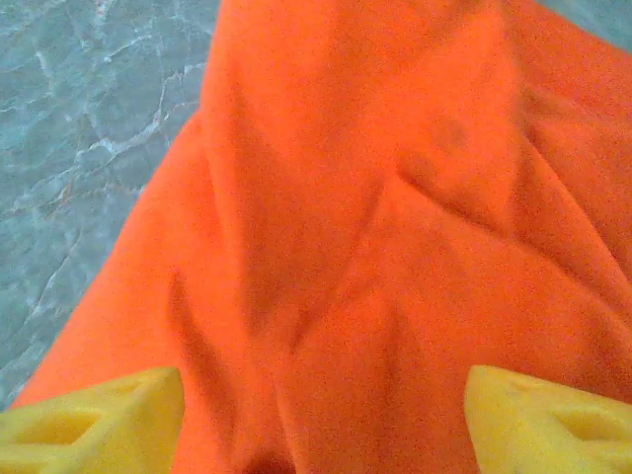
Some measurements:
Input: Need to know the nearer one: the spot at pixel (x=508, y=397) or the spot at pixel (x=103, y=210).
Output: The spot at pixel (x=508, y=397).
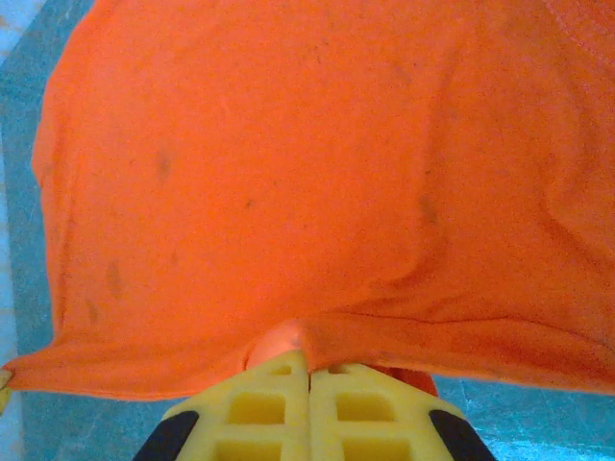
Input: Need to know the nearer one: the spot at pixel (x=539, y=340) or the spot at pixel (x=171, y=206).
Output: The spot at pixel (x=539, y=340).
